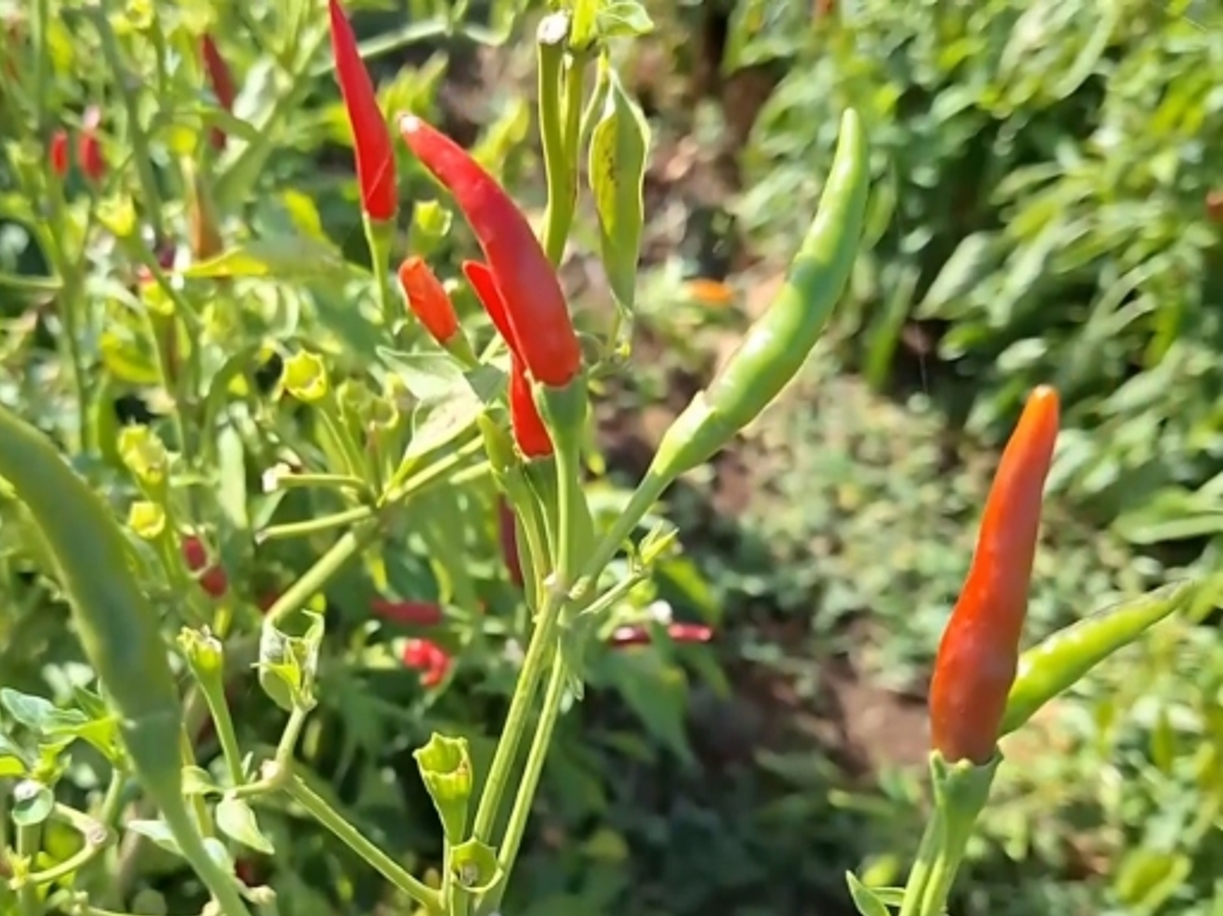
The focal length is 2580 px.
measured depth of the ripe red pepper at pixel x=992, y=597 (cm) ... 31.5
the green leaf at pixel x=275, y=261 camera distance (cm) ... 42.6
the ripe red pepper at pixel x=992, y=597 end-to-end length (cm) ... 4.7
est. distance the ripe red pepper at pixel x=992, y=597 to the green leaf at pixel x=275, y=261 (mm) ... 151
